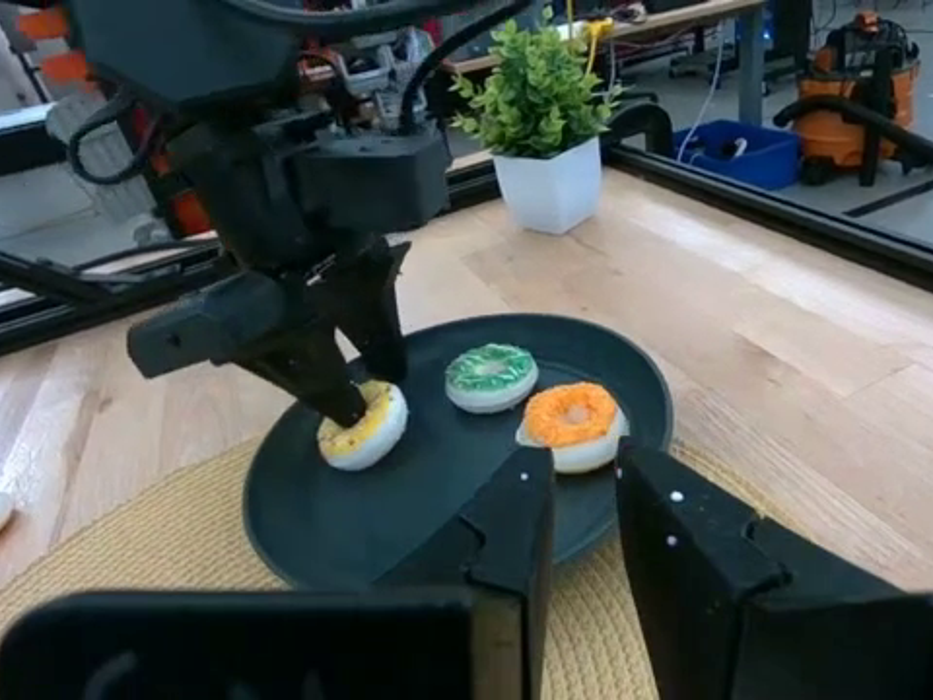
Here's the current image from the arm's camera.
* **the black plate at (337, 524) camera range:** 275 millimetres.
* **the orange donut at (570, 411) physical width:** 41 millimetres.
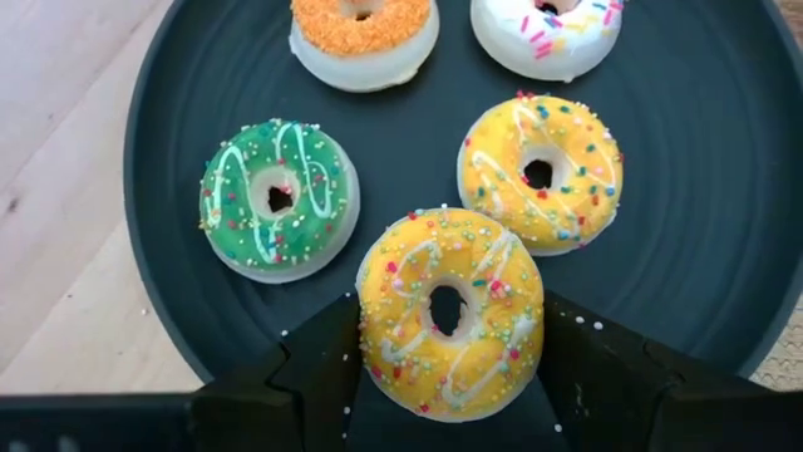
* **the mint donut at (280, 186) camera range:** 126 millimetres.
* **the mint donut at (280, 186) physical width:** 48 millimetres.
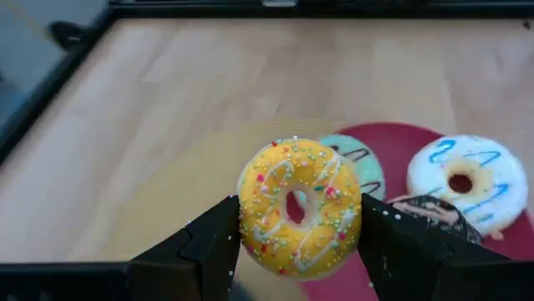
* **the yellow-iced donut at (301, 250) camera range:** 90 millimetres.
